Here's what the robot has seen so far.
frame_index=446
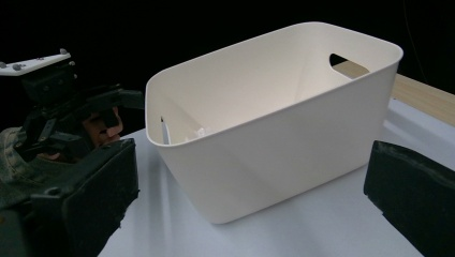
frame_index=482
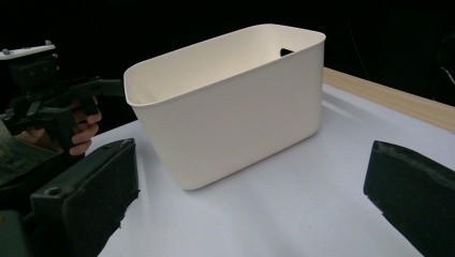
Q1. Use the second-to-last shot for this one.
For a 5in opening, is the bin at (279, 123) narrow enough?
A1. No.

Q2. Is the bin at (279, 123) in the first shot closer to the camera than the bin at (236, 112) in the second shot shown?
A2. Yes.

